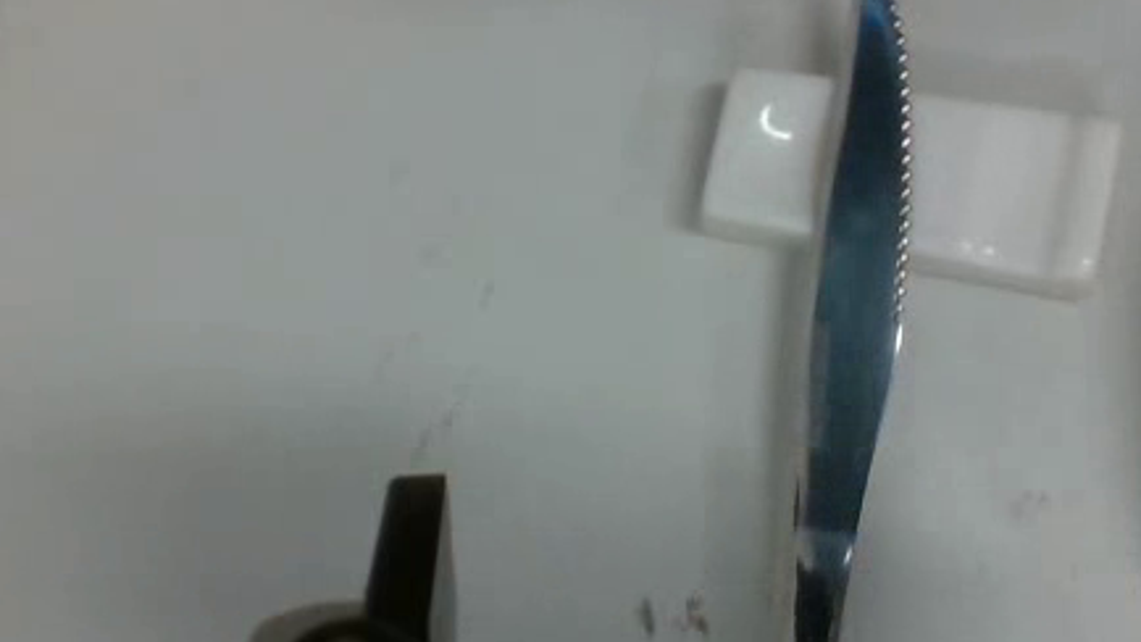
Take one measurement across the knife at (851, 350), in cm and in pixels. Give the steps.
Real size ~ 1.5 cm
Opposite edges: (811, 346), (894, 355)
Size in the image = sqrt((894 - 811)**2 + (355 - 346)**2) = 83 px
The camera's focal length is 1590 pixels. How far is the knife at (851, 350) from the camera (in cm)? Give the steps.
Depth = focal length * real size / size in the image = 1590 * 1.5 / 83 = 28.7 cm
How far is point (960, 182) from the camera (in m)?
0.29
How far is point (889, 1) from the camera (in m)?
0.30
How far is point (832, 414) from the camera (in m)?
0.30
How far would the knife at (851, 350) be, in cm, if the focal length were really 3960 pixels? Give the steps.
Depth = focal length * real size / size in the image = 3960 * 1.5 / 83 = 71.6 cm
